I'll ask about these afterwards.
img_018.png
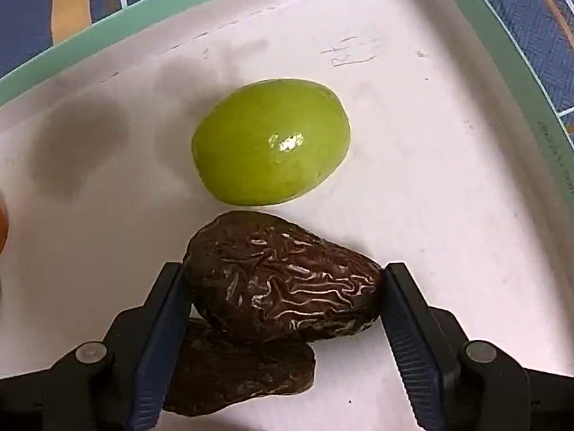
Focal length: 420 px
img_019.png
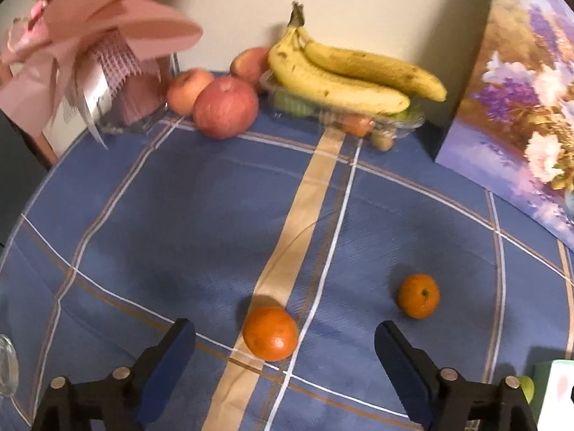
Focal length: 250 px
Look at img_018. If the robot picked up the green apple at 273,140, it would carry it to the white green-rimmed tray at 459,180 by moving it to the right in the frame.
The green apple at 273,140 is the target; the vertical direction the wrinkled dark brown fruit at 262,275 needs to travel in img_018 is up.
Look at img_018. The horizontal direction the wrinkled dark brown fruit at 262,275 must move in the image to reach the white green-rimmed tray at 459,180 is right.
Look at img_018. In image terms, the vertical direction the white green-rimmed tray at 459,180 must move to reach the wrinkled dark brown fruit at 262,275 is down.
